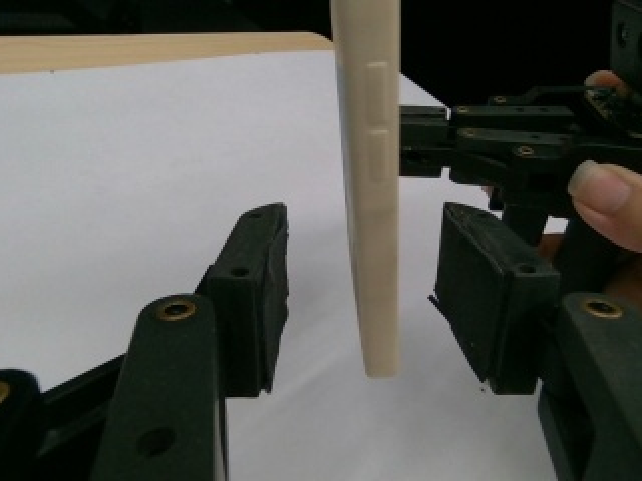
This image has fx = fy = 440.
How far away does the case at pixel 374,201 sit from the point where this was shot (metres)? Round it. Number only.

0.11

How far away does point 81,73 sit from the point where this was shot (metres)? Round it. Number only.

0.36

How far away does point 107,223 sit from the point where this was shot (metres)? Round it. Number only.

0.26

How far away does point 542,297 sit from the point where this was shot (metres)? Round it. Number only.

0.08

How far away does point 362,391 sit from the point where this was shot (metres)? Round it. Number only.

0.23

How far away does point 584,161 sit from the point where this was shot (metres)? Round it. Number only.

0.15

